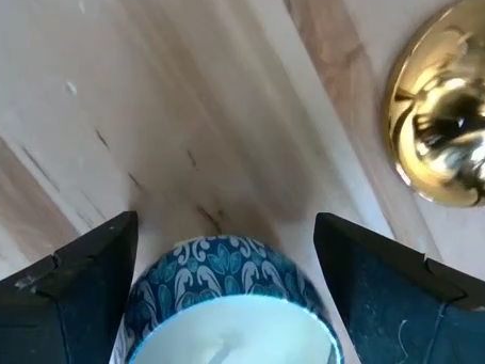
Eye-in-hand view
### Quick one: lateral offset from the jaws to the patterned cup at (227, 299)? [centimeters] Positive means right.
-0.3

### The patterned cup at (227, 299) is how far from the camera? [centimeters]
8.2

